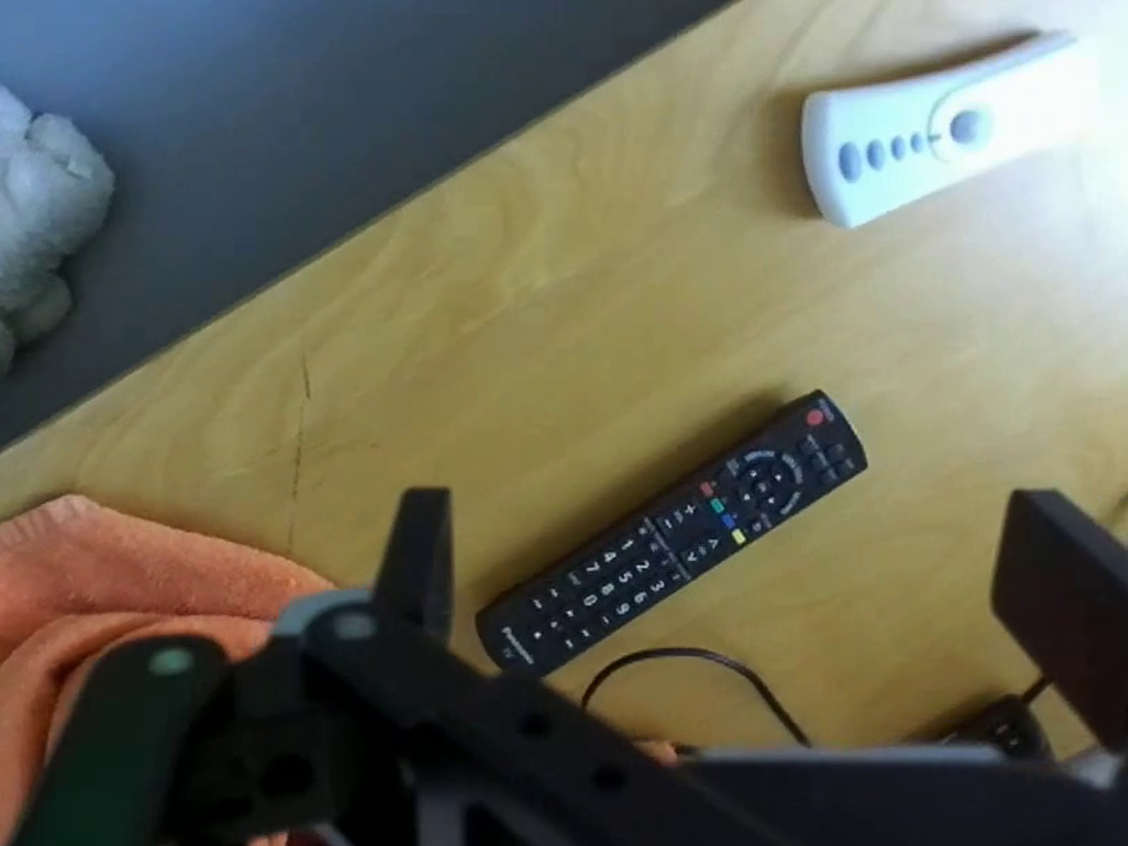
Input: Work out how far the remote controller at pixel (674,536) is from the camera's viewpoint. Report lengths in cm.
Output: Somewhere near 50.2 centimeters.
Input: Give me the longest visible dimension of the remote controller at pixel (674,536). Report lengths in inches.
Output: Looks like 8.3 inches.
